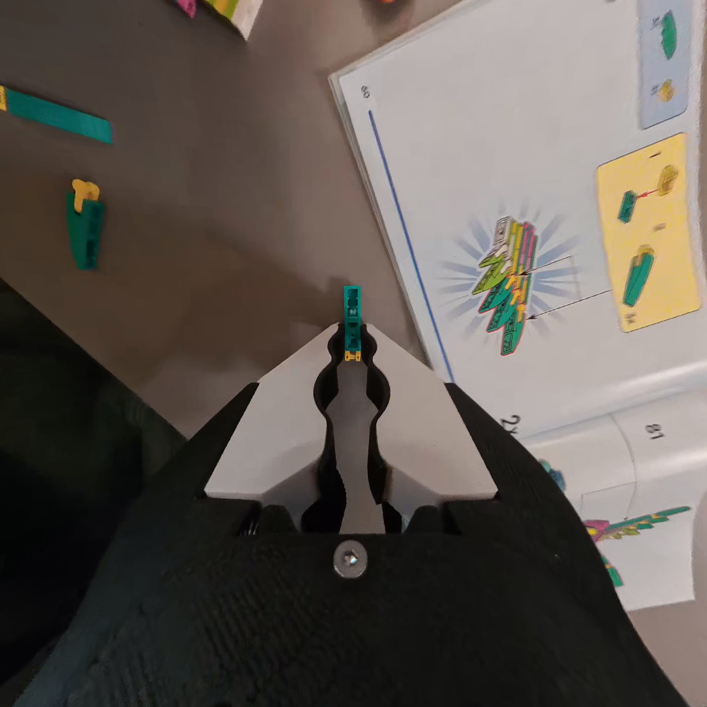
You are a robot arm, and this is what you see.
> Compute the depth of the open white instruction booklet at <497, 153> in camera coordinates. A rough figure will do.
Approximately 12 centimeters
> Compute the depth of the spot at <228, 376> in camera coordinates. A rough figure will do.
Approximately 17 centimeters
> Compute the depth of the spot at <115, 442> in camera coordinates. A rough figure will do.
Approximately 21 centimeters
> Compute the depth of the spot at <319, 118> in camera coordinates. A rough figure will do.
Approximately 12 centimeters
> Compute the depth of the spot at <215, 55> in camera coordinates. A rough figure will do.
Approximately 12 centimeters
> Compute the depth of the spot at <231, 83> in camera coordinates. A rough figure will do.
Approximately 12 centimeters
